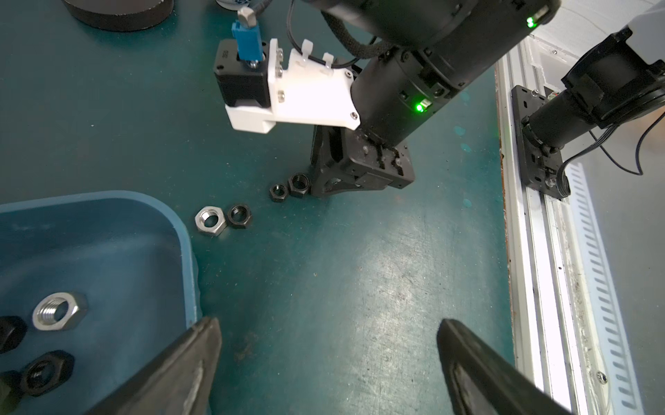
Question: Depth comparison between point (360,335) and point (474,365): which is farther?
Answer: point (360,335)

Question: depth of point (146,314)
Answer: 17.9 centimetres

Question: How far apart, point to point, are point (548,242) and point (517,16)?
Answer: 30.2 centimetres

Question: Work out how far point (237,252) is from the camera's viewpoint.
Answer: 21.3 centimetres

